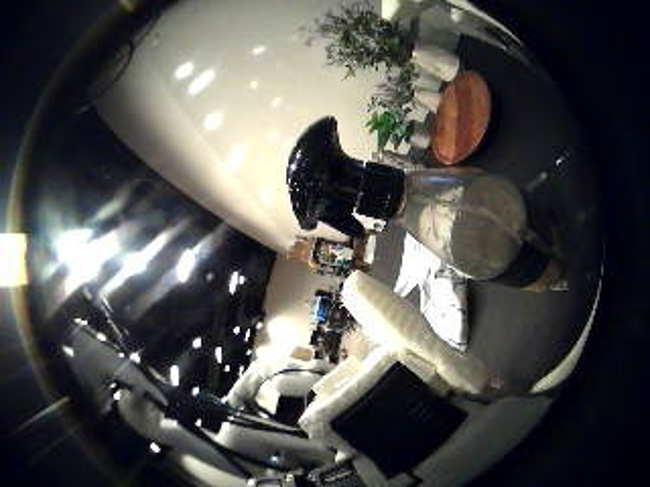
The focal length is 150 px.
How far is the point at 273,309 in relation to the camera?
5.73 meters

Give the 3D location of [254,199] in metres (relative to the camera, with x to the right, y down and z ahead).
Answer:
(-0.907, -0.536, 1.924)

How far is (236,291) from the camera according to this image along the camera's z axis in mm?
4380

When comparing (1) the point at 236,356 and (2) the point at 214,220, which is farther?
(1) the point at 236,356

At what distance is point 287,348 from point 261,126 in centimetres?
649.6

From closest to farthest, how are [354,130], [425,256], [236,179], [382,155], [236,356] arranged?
[425,256] < [382,155] < [354,130] < [236,179] < [236,356]

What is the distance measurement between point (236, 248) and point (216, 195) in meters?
2.49

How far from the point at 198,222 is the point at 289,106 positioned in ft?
11.13

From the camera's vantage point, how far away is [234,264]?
13.828 feet

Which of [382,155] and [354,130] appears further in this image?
[354,130]

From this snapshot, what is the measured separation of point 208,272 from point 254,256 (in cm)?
199.5

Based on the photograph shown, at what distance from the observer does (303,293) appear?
585.6 centimetres

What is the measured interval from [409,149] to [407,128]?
0.42 m

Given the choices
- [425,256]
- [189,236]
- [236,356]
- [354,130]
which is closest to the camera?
[425,256]

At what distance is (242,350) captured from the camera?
4629 mm

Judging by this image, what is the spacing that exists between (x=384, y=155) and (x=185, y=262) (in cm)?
347.8

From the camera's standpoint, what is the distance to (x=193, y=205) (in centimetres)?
266.1

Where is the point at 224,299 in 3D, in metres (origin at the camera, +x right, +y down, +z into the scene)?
(-2.870, 1.725, 3.858)

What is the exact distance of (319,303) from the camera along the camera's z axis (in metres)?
4.93

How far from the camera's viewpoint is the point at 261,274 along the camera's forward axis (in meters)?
5.69

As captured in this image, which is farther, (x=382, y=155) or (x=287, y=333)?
(x=287, y=333)

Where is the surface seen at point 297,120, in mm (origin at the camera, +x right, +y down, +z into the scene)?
(-149, -695, 752)

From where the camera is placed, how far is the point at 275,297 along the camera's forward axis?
19.442 ft
